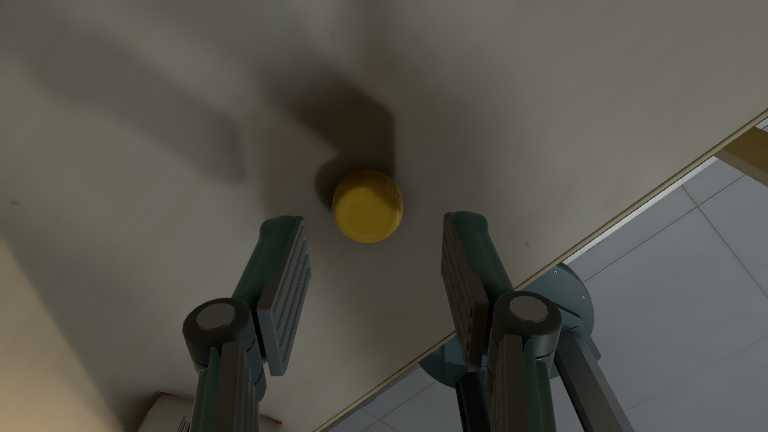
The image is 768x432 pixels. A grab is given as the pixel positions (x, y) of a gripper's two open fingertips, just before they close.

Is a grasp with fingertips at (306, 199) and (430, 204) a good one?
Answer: Yes

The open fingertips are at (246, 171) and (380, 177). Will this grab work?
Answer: No

